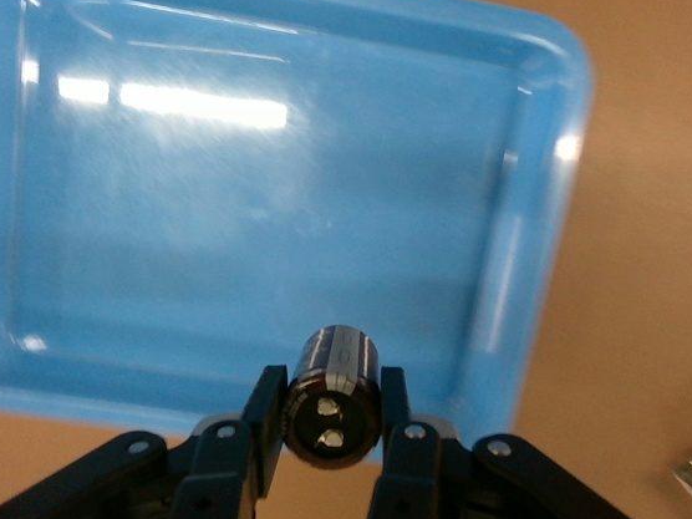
<question>What does the capacitor measure lengthwise?
A: 4.8 cm
B: 9.6 cm
C: 1.2 cm
D: 2.4 cm</question>
<answer>A</answer>
<question>Does the capacitor measure wider than 1.1 cm across?
A: No
B: Yes</question>
<answer>B</answer>
